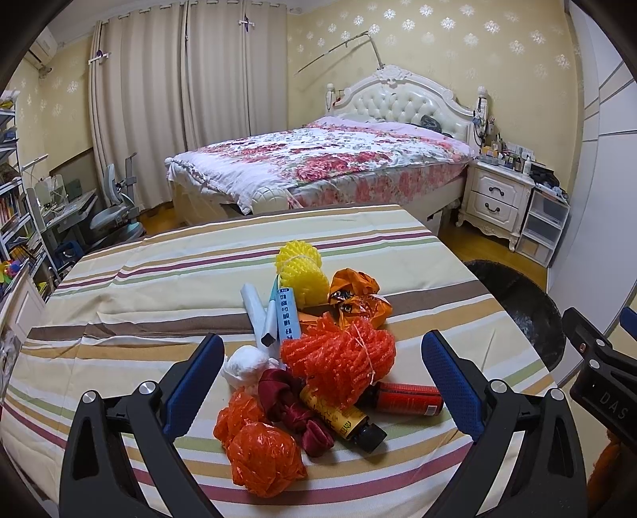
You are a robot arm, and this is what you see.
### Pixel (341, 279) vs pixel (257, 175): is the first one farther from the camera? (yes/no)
No.

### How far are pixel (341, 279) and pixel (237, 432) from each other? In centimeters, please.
17.2

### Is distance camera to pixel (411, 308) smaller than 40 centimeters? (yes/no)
Yes.

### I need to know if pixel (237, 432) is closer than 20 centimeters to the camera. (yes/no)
Yes.

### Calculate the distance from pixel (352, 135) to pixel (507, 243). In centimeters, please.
147.3

